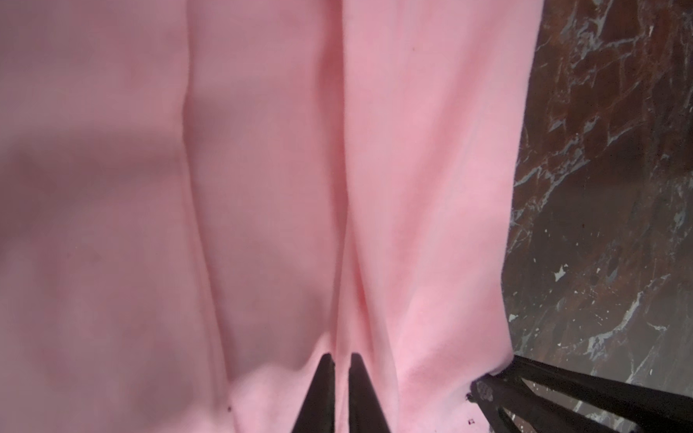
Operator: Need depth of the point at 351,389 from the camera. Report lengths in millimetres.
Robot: around 74 mm
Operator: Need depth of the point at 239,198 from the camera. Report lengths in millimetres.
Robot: around 86 mm
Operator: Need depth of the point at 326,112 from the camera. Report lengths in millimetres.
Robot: around 94 mm
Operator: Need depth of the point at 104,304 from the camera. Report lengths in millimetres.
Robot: around 73 mm
